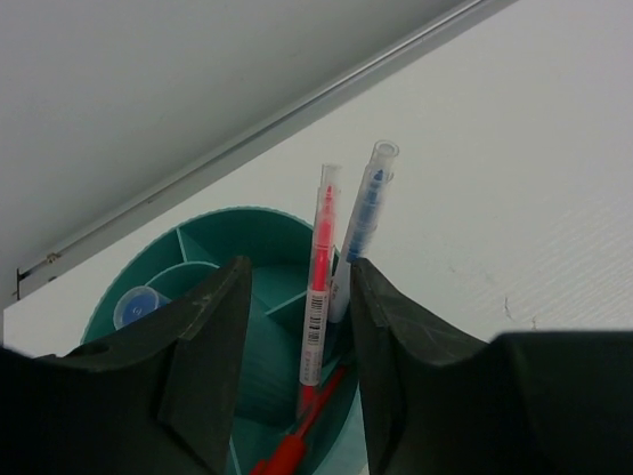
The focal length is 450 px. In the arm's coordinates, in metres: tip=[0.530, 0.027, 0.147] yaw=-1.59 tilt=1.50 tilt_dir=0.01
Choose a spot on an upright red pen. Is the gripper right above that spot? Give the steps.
Upright red pen: pixel (321, 270)
Going straight down, the gripper lands at: (335, 314)
Offset right in the image ≈ -0.001 m
Offset up in the image ≈ 0.014 m
Image right, in the arm's axes = (cos(yaw), sin(yaw)) = (cos(-1.59), sin(-1.59)) = (-0.019, -1.000)
Image up, in the arm's axes = (-sin(yaw), cos(yaw)) = (1.000, -0.019)
Move = offset right × image right + offset up × image up = -0.001 × (-0.019, -1.000) + 0.014 × (1.000, -0.019) = (0.014, 0.001) m
Goal = tip + move = (0.530, 0.027) + (0.014, 0.001) = (0.544, 0.028) m
Length of the move = √(0.014² + 0.001²) = 0.014 m
Lined up (within 0.02 m)? 0.014 < 0.02, so yes
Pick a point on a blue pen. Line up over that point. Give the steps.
Blue pen: pixel (367, 202)
Going straight down, the gripper lands at: (335, 314)
Offset right in the image ≈ 0.026 m
Offset up in the image ≈ 0.016 m
Image right, in the arm's axes = (cos(yaw), sin(yaw)) = (cos(-1.59), sin(-1.59)) = (-0.019, -1.000)
Image up, in the arm's axes = (-sin(yaw), cos(yaw)) = (1.000, -0.019)
Move = offset right × image right + offset up × image up = 0.026 × (-0.019, -1.000) + 0.016 × (1.000, -0.019) = (0.016, -0.026) m
Goal = tip + move = (0.530, 0.027) + (0.016, -0.026) = (0.546, 0.001) m
Length of the move = √(0.016² + (-0.026)²) = 0.031 m
Already lined up (within 0.02 m)? 0.031 ≥ 0.02, so no
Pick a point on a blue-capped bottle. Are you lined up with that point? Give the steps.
Blue-capped bottle: pixel (138, 306)
Going straight down, the gripper lands at: (335, 314)
Offset right in the image ≈ -0.053 m
Offset up in the image ≈ -0.011 m
Image right, in the arm's axes = (cos(yaw), sin(yaw)) = (cos(-1.59), sin(-1.59)) = (-0.019, -1.000)
Image up, in the arm's axes = (-sin(yaw), cos(yaw)) = (1.000, -0.019)
Move = offset right × image right + offset up × image up = -0.053 × (-0.019, -1.000) + (-0.011) × (1.000, -0.019) = (-0.010, 0.053) m
Goal = tip + move = (0.530, 0.027) + (-0.010, 0.053) = (0.520, 0.080) m
Length of the move = √((-0.010)² + 0.053²) = 0.054 m
Lined up (within 0.02 m)? 0.054 ≥ 0.02, so no
